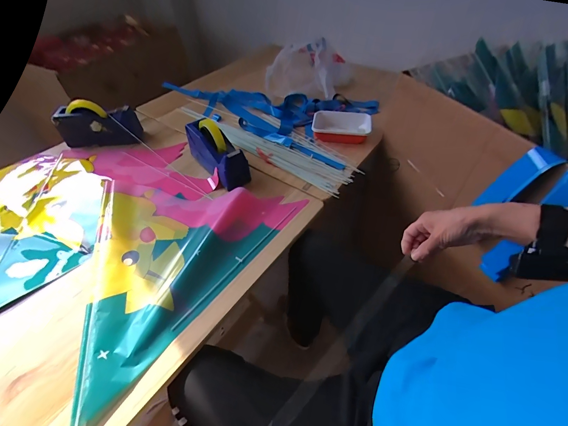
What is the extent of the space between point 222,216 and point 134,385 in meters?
0.317

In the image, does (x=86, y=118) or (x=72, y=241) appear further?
(x=86, y=118)

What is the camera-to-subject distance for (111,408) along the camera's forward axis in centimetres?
42.0

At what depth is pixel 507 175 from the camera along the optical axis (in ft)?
1.806

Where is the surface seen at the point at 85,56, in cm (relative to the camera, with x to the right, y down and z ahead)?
(-74.8, -58.8, 110.6)

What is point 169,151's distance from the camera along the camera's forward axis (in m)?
0.880

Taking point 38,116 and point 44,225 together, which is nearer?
point 44,225

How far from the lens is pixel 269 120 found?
97.3 cm

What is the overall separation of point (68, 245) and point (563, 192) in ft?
3.146

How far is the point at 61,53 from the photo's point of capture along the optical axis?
1.042m

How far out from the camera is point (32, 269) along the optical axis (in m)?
0.578

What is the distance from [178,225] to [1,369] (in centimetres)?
35.6

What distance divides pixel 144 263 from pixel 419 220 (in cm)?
52.5

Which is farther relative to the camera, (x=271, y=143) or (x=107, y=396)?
(x=271, y=143)

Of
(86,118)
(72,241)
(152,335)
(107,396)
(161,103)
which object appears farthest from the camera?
(161,103)

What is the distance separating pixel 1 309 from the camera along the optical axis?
1.708 feet

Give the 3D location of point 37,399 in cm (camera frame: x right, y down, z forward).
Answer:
(-36.0, 27.3, 43.0)

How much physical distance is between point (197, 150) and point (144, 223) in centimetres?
23.9

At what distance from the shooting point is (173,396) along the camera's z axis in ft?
1.605

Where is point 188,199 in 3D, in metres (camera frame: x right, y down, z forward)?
(-0.233, -0.034, 0.717)

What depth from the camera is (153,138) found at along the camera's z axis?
36.03 inches

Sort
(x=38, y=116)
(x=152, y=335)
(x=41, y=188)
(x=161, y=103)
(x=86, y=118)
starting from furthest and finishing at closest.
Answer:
(x=38, y=116) → (x=161, y=103) → (x=86, y=118) → (x=41, y=188) → (x=152, y=335)

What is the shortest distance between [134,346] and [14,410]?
169mm
